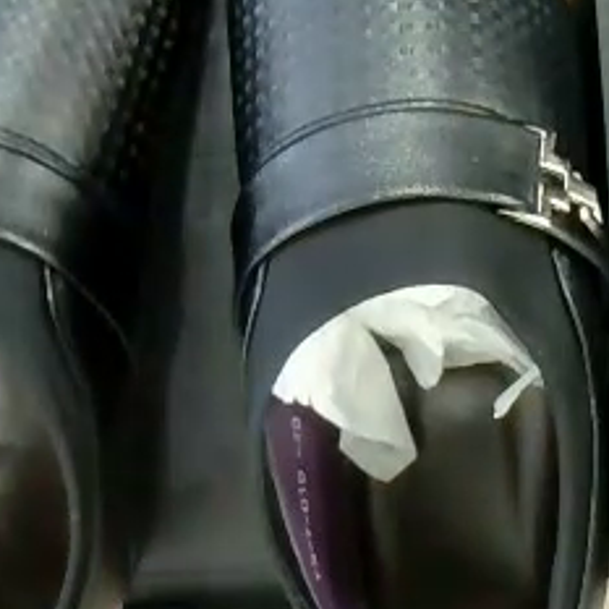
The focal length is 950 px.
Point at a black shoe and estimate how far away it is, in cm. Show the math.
Pixel: (401, 27)
Edge pixels: (235, 234), (600, 217)
Size in the image = √((600 - 235)² + (234 - 217)²) = 365 px
Real size ≈ 7.5 cm
Distance = focal length × real size / size in the image = 950 × 7.5 / 365 = 19.5 cm
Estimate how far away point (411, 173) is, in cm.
17.5
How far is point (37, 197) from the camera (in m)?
0.194
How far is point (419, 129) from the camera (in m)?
0.179
